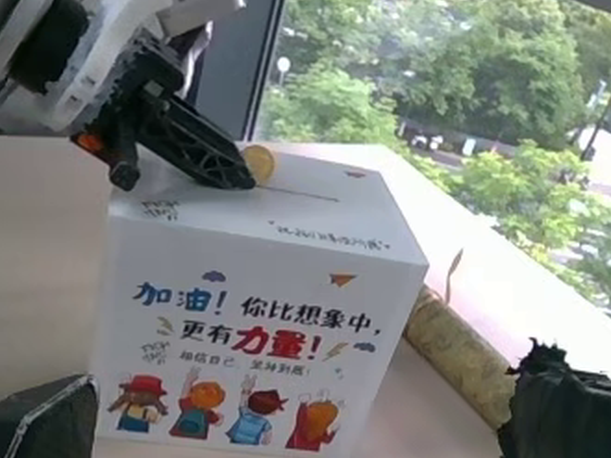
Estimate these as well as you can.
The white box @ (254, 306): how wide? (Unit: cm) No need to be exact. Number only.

17

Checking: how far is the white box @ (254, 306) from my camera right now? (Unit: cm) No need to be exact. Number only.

40

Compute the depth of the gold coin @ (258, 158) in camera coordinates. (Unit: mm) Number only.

432

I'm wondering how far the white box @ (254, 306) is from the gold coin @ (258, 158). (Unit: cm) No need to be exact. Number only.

10

